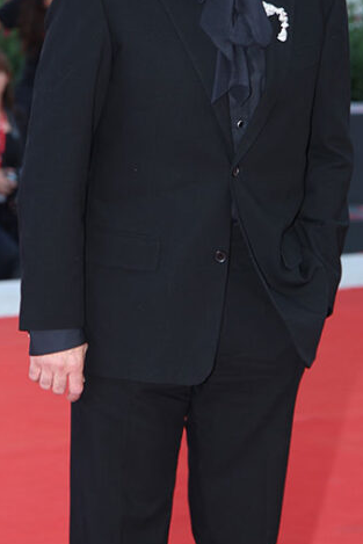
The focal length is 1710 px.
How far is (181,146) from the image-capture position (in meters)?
2.53

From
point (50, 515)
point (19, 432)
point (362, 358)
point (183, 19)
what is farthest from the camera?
point (362, 358)

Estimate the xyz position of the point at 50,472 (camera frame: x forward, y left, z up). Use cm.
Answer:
(464, 36, -55)

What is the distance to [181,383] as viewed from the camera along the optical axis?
254 centimetres

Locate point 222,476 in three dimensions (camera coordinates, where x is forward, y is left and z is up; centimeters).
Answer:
(265, -6, -32)

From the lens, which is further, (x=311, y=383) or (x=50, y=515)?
(x=311, y=383)

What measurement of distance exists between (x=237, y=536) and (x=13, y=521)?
1627 millimetres

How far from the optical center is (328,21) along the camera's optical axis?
2667 millimetres

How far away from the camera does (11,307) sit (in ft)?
22.6

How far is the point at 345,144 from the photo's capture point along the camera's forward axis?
2708 millimetres

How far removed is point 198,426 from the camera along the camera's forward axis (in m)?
2.63

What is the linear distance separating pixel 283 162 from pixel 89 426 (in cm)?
50

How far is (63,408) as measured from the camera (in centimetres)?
531

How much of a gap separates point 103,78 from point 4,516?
1.99m

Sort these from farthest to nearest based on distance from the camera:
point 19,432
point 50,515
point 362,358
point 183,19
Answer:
point 362,358
point 19,432
point 50,515
point 183,19

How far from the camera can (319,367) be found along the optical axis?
5.92m

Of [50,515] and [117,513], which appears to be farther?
[50,515]

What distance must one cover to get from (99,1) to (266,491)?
80 centimetres

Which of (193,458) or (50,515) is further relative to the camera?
(50,515)

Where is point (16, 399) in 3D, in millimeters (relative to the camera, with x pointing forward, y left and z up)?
(5412, 521, -404)

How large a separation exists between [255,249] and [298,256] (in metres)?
0.10

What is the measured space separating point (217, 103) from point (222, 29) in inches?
4.3

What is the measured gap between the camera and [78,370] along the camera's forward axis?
8.36ft
